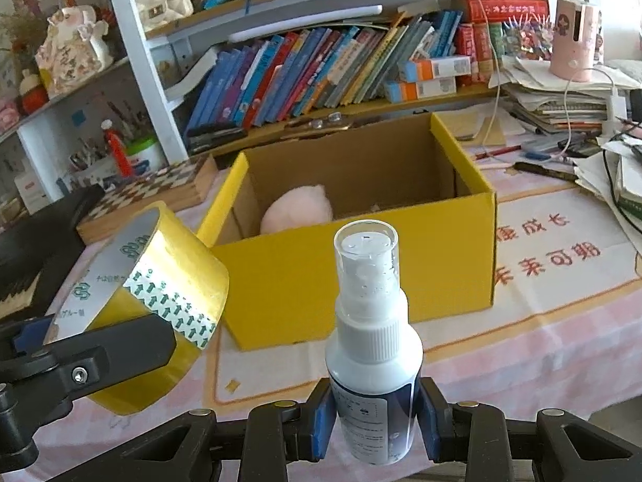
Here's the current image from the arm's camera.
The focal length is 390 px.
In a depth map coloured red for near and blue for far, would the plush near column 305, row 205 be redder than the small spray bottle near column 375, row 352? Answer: No.
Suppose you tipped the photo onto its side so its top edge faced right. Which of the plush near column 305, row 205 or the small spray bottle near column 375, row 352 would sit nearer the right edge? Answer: The plush.
